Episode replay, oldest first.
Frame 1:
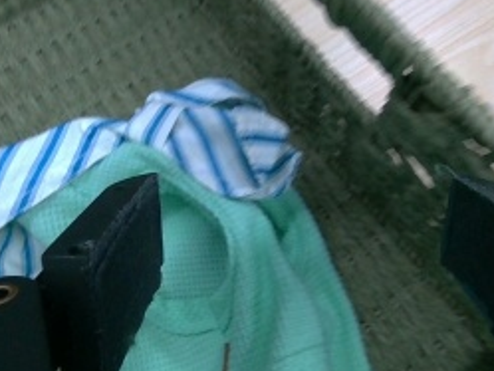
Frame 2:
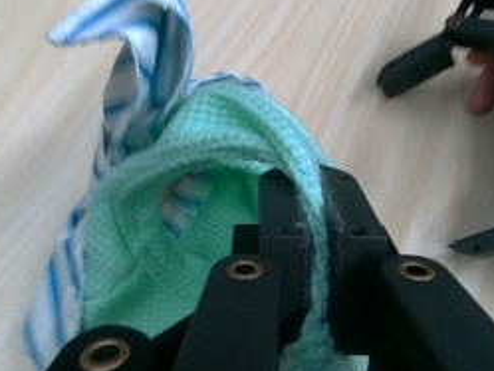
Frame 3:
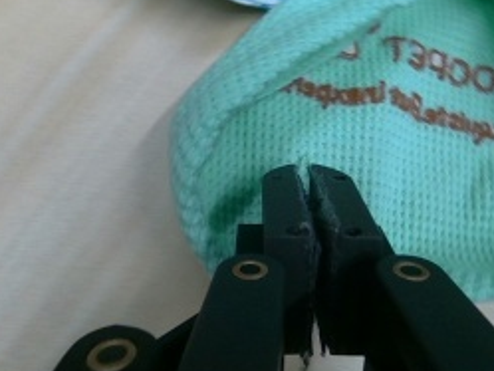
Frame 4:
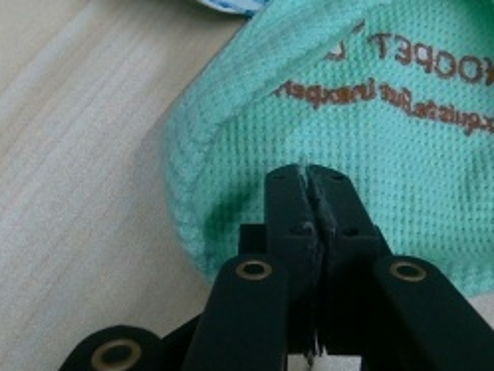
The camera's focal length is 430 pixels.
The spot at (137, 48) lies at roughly 12.2 cm from the camera.
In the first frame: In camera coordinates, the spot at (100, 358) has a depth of 7.1 cm.
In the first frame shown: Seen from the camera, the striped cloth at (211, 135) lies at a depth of 17.9 cm.
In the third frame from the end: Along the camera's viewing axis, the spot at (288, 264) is 7.9 cm out.
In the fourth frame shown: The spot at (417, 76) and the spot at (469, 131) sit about 2.2 cm from each other.
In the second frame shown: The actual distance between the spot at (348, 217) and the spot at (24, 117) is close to 17.8 cm.
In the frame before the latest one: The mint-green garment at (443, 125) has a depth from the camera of 10.4 cm.
